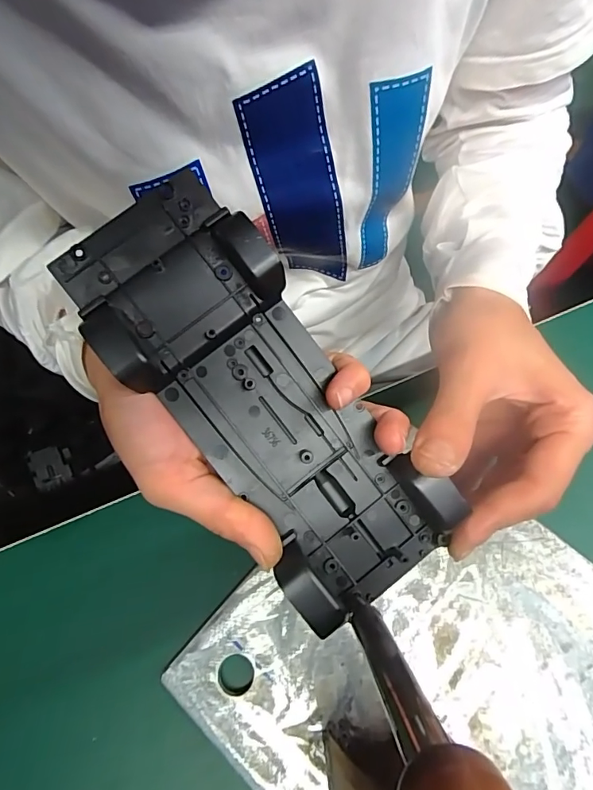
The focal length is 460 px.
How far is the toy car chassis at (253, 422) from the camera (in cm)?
18.9
